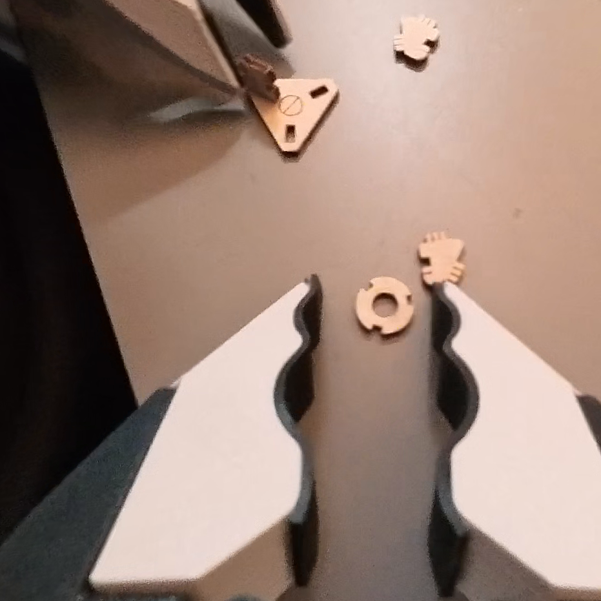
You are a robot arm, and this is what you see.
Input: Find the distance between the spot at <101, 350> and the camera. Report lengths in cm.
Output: 17.7
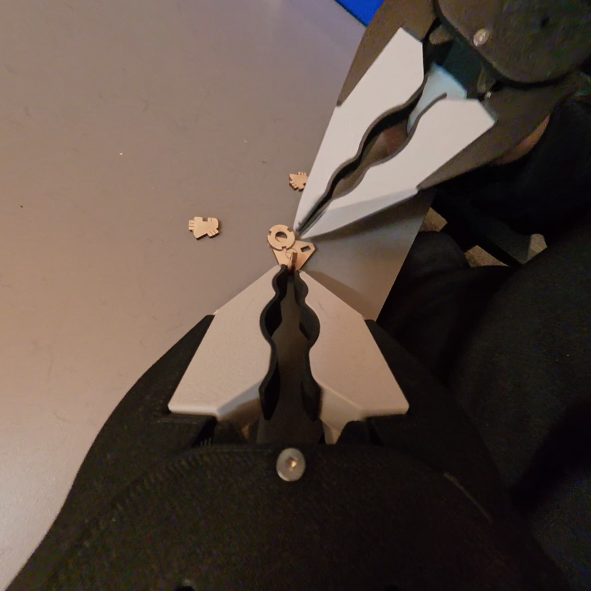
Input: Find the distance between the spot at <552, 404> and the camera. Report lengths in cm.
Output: 11.5
